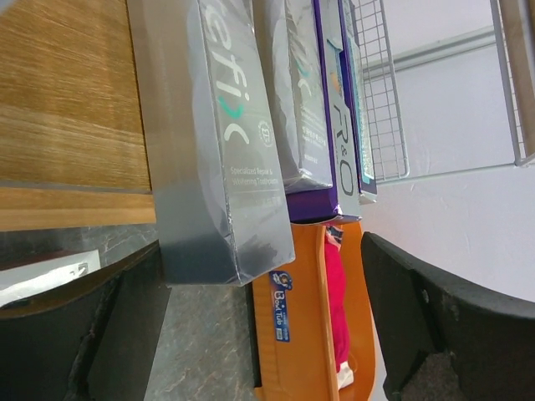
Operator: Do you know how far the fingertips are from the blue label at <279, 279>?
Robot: 16.5 inches
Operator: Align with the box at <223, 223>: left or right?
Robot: left
